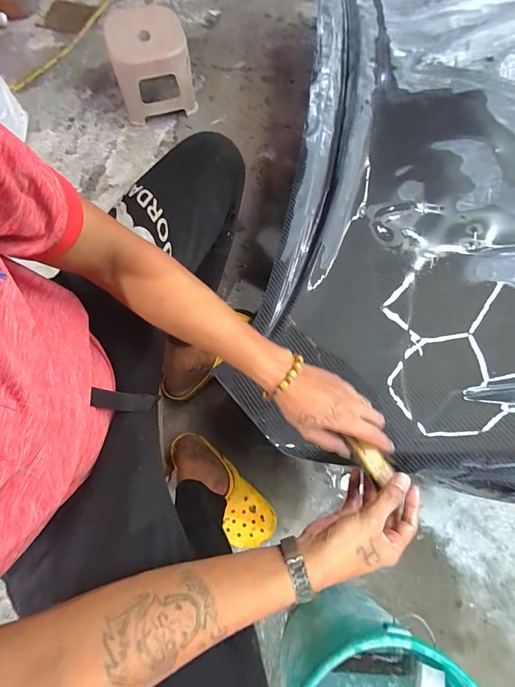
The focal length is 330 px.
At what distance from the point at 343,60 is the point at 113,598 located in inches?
39.65

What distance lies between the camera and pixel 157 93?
98.3cm

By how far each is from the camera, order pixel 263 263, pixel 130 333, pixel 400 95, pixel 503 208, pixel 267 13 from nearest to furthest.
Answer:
pixel 130 333, pixel 503 208, pixel 400 95, pixel 263 263, pixel 267 13

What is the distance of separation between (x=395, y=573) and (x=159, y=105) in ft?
4.46

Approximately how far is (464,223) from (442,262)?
87 mm

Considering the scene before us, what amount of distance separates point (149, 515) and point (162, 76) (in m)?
1.14

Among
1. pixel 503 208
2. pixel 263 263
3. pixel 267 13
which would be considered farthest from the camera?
pixel 267 13

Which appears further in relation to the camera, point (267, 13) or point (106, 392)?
point (267, 13)

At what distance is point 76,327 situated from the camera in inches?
15.13

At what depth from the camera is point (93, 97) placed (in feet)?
3.52

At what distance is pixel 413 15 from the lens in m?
0.72

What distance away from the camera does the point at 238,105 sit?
108.4cm

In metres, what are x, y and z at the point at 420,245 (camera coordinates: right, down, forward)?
(0.268, -0.164, 0.552)

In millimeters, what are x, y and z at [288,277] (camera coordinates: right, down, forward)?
(51, -113, 561)

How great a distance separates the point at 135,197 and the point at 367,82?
54.2cm

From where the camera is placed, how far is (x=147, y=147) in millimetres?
1006

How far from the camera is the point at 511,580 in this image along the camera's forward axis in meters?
0.70

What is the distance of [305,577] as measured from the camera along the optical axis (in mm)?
334

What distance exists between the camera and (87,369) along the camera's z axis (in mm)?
382

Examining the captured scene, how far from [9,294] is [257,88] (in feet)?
3.94

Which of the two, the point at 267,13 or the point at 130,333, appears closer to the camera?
the point at 130,333

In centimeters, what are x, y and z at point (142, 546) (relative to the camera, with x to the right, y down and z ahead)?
(-12.6, 22.0, 37.3)

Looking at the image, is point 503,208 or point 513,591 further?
point 513,591
